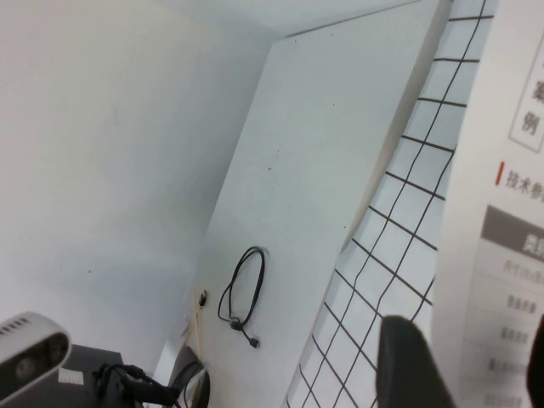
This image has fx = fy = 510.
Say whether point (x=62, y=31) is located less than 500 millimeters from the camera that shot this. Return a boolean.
false
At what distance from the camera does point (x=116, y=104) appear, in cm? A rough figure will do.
Roughly 132 centimeters.
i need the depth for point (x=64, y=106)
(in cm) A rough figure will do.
Somewhere near 129 centimeters.
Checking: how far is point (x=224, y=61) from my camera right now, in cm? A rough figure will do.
Close to 134 centimeters.
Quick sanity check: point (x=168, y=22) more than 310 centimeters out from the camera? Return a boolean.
false
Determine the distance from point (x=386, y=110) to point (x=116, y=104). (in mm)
It's about 915 millimeters.
